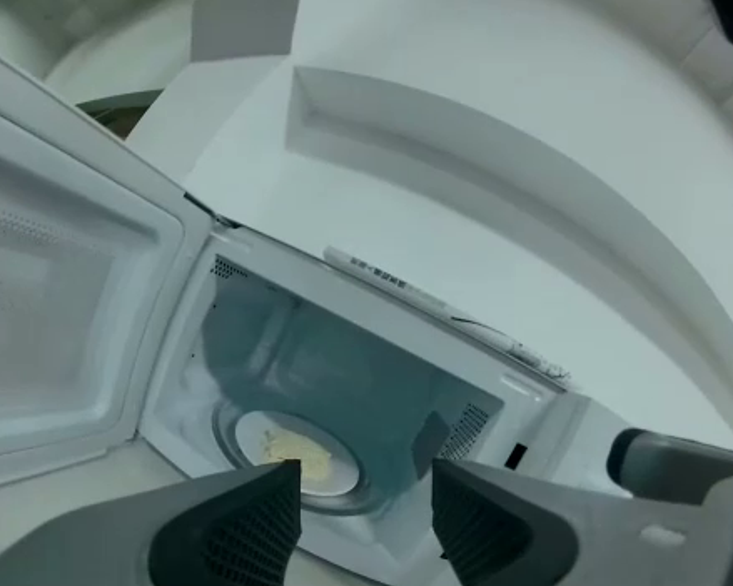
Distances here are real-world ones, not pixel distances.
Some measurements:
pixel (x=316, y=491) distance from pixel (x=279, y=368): 27.8 centimeters
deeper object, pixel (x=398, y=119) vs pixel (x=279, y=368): pixel (x=398, y=119)
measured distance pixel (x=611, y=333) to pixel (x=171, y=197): 84.1 centimeters
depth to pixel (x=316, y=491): 20.0 centimeters
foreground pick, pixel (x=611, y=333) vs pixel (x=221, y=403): pixel (x=221, y=403)
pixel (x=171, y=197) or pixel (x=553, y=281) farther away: pixel (x=553, y=281)
